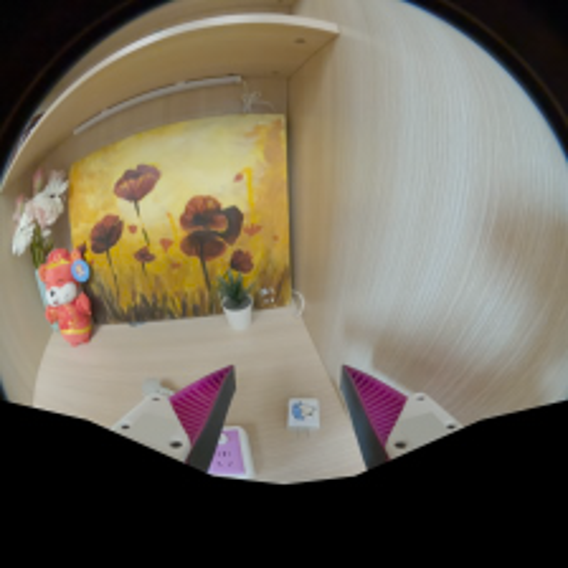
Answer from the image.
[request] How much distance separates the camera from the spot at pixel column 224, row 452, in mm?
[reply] about 199 mm
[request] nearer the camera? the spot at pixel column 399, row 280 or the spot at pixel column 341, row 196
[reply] the spot at pixel column 399, row 280
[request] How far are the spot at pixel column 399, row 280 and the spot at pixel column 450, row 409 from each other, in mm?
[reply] about 108 mm
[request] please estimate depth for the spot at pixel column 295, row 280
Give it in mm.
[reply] about 465 mm
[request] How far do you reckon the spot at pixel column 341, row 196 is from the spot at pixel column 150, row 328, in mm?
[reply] about 444 mm
